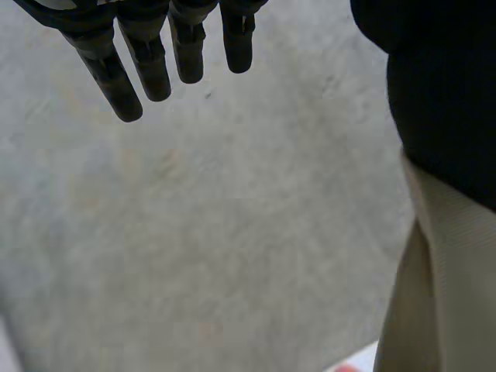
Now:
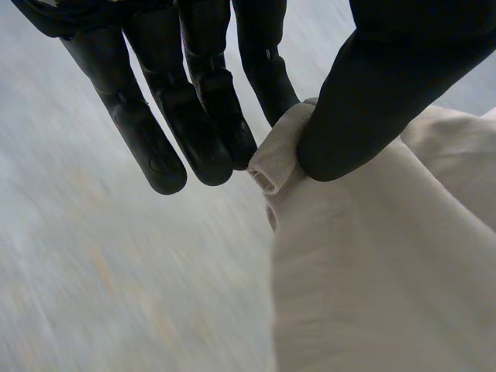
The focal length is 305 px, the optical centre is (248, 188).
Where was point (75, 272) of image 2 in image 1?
[33, 81]
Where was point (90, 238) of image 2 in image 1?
[50, 49]
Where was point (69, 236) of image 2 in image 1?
[26, 42]
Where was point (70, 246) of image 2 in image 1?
[27, 53]
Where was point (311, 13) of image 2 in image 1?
out of view
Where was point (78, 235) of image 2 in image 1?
[37, 43]
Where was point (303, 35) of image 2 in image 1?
out of view
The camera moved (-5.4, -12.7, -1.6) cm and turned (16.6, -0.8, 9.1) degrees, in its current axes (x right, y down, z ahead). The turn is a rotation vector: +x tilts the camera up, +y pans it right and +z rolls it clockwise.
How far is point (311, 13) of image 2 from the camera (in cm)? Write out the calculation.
Match in image 1: out of view, so can't triangulate
Depth by eye: about 81.1 cm
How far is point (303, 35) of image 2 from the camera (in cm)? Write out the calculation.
Match in image 1: out of view, so can't triangulate
Depth by eye: about 79.3 cm
